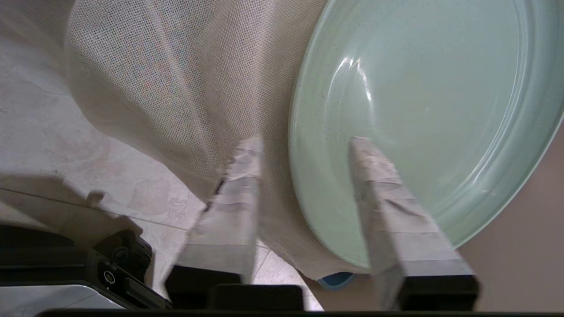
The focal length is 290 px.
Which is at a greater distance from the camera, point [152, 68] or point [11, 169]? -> Point [11, 169]
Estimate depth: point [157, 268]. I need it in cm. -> 69.3 centimeters
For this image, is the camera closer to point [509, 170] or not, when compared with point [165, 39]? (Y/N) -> N
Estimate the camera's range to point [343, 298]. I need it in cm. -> 24.7 centimeters
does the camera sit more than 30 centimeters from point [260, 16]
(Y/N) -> N
